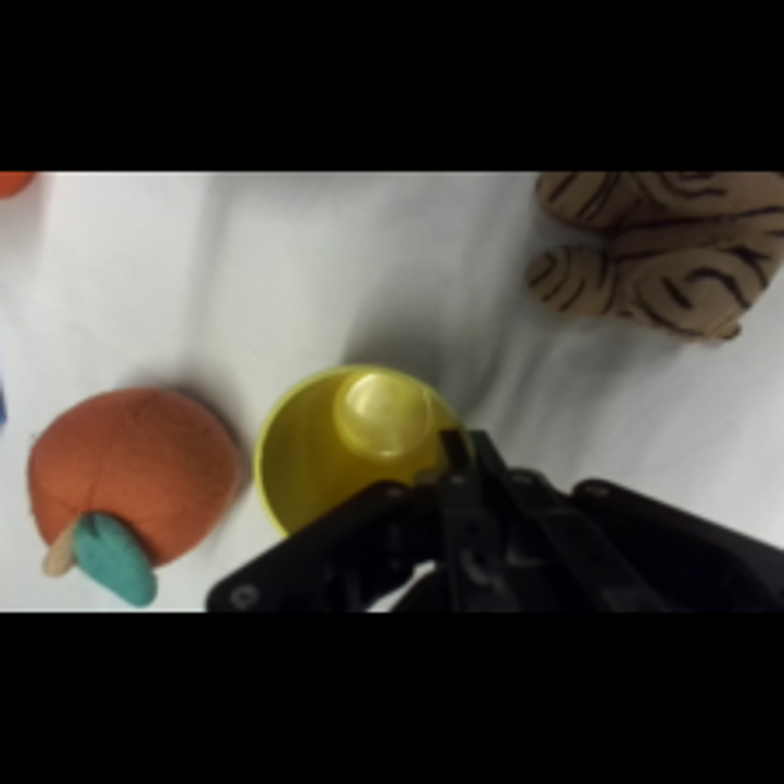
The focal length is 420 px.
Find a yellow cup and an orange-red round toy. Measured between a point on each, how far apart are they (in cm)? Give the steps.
Yellow cup: pixel (323, 460), depth ≈ 20.3 cm
Orange-red round toy: pixel (141, 463), depth ≈ 18.6 cm
Difference in the image plane ≈ 7.7 cm
Depth difference = 20.3 - 18.6 = 1.7 cm
Straight-line distance = sqrt(difference in the image plane^2 + depth difference^2) = sqrt(7.7^2 + 1.7^2) = 7.9 cm
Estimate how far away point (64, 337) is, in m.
0.239
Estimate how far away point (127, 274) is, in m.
0.228
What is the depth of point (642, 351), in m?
0.217
